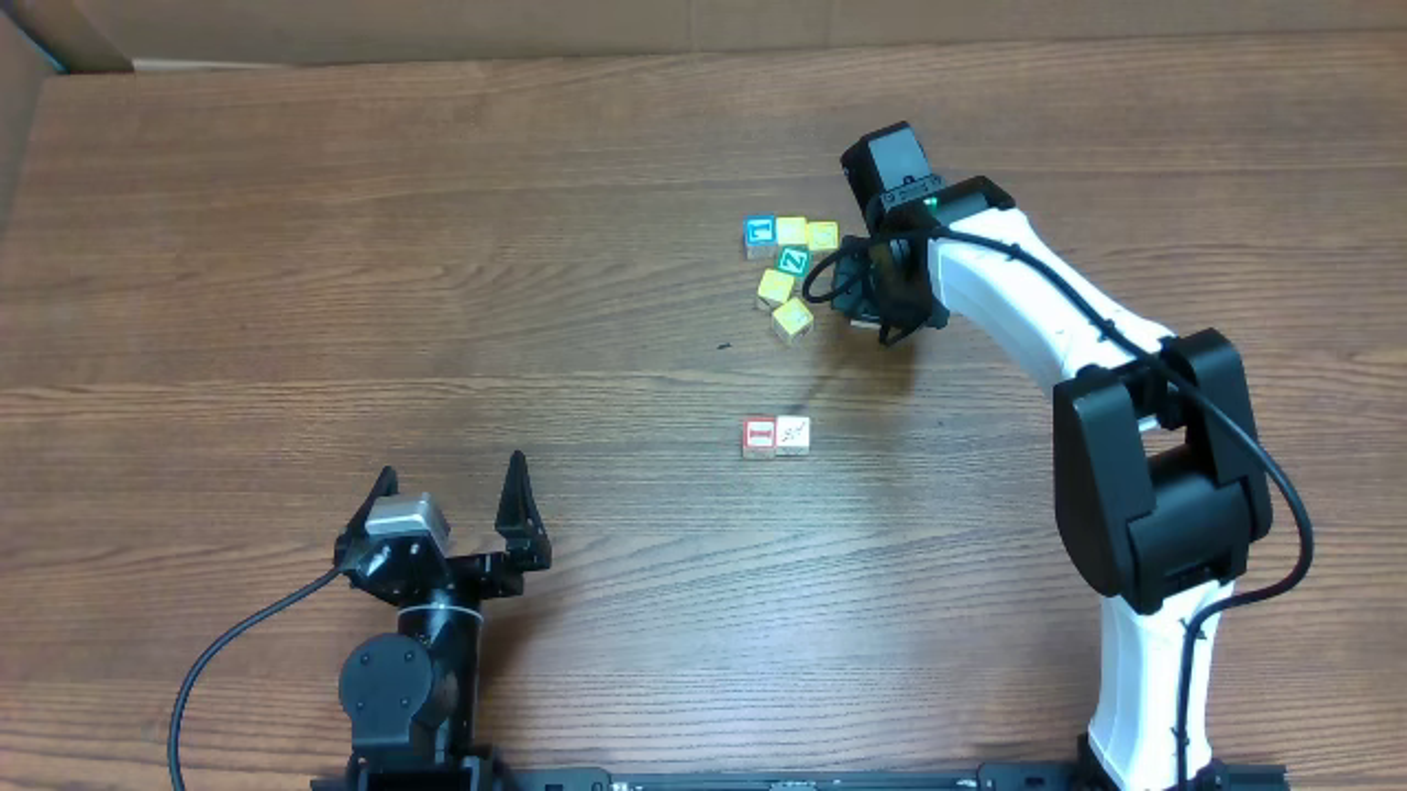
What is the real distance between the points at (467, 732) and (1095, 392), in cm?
45.4
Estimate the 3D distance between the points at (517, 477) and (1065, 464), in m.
0.40
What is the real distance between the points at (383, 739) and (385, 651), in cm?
5.1
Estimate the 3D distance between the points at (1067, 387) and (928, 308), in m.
0.36
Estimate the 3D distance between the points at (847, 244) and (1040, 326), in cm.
31.7
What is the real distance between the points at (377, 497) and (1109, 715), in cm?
53.3
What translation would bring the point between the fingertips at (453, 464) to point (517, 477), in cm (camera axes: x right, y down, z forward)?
5.1, 0.9, -1.2
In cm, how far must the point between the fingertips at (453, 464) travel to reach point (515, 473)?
5.7
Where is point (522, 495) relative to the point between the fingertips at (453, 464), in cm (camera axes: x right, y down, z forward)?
5.5, 2.2, -1.4
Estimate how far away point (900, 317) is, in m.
0.86
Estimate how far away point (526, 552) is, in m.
0.72
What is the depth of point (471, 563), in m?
0.69
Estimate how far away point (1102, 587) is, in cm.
54.6
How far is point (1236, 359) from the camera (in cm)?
50.7
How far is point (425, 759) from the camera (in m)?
0.63
